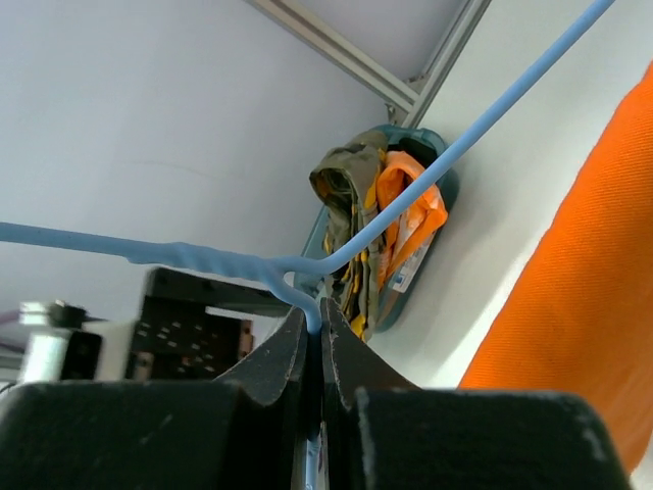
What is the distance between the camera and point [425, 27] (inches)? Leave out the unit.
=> 29.9
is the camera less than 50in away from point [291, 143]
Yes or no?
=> yes
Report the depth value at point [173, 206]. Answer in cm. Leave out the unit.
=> 70.3
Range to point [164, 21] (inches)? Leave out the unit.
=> 22.4
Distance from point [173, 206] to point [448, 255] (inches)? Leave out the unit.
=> 18.6
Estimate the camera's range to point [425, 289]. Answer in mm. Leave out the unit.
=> 632
